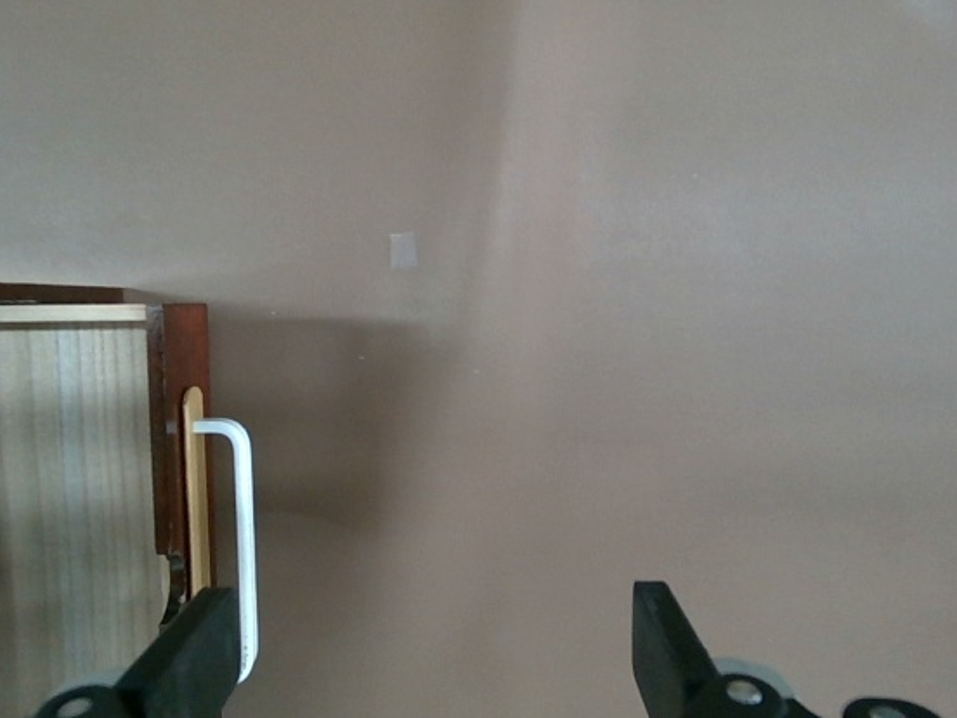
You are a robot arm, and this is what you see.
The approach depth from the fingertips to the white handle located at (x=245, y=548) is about 24.7 cm.
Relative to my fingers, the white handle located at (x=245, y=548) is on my left.
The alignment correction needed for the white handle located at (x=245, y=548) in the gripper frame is 13.6 cm left and 11.8 cm down.
